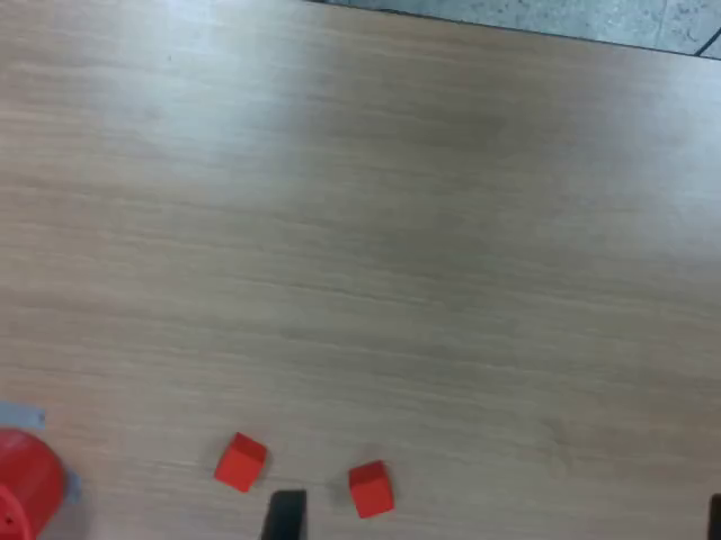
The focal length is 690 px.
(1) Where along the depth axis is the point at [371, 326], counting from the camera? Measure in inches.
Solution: 18.8 inches.
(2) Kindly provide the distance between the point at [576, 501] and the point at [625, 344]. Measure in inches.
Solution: 4.8 inches.
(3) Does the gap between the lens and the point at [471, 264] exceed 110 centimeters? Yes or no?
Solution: No.
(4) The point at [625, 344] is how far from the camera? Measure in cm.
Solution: 48.5 centimeters.
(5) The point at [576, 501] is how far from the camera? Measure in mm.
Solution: 508 millimeters.
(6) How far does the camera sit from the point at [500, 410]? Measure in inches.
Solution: 19.4 inches.
